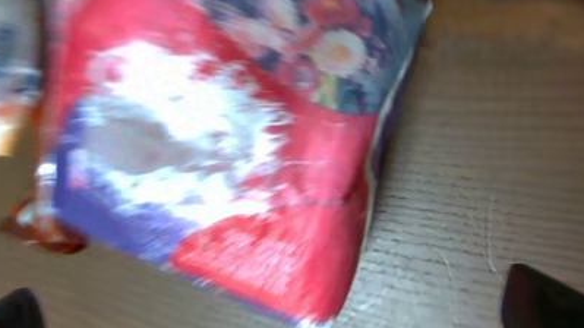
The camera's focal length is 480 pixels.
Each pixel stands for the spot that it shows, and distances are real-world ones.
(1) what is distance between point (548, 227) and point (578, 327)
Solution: 4.5 inches
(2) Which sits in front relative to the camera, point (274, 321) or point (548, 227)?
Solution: Point (548, 227)
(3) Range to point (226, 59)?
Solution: 5.6 inches
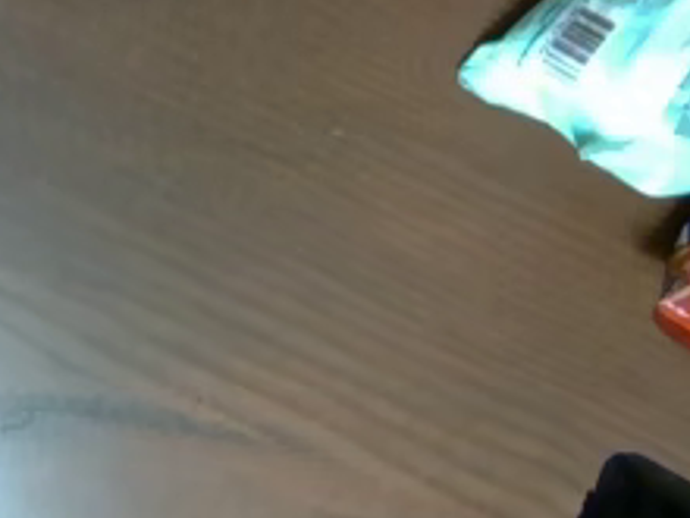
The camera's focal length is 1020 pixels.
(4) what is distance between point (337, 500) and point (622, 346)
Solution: 4.2 inches
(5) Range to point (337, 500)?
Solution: 13.6 inches
